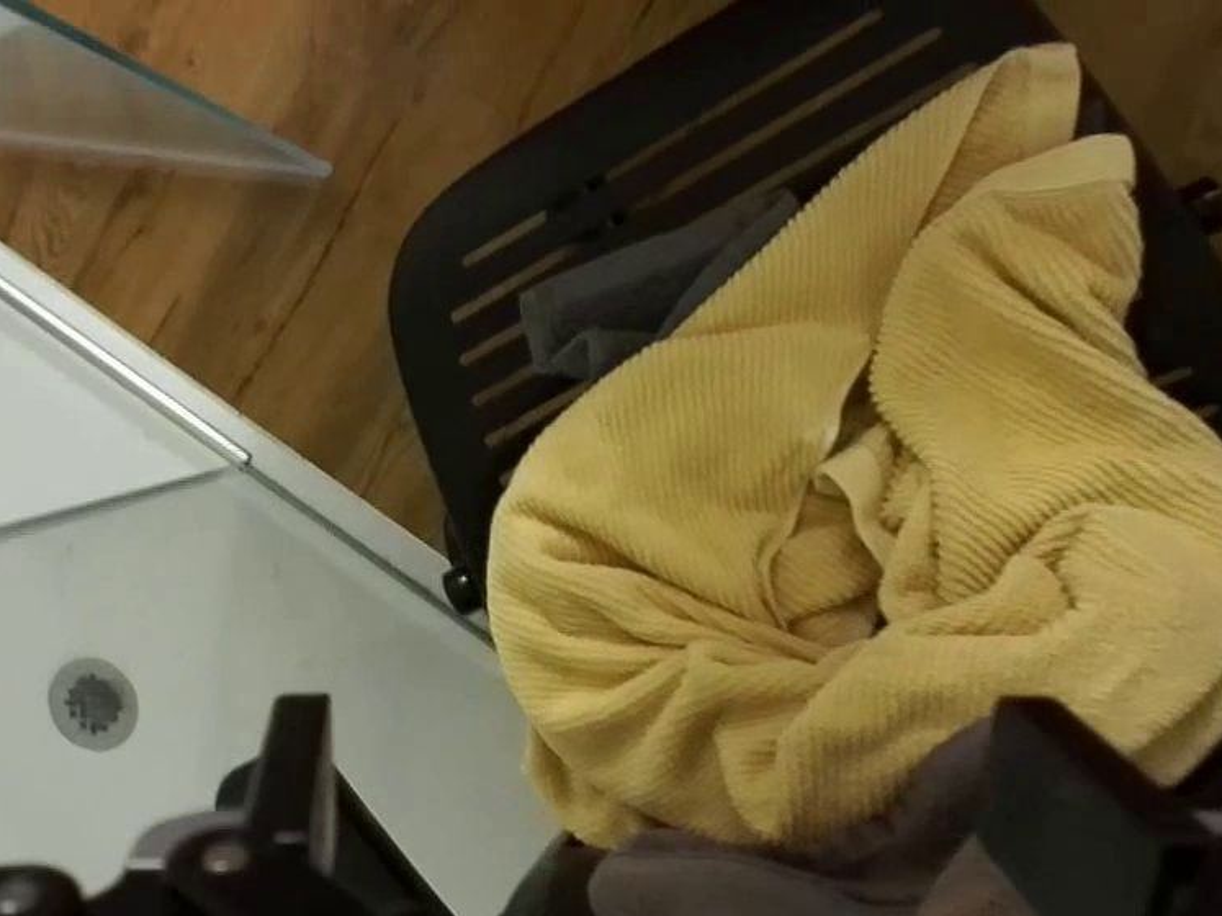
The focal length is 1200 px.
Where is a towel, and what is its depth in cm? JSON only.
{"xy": [872, 517], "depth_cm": 65.8}
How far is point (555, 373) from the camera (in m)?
0.740
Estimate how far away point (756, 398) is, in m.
0.670
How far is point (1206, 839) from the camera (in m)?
0.122
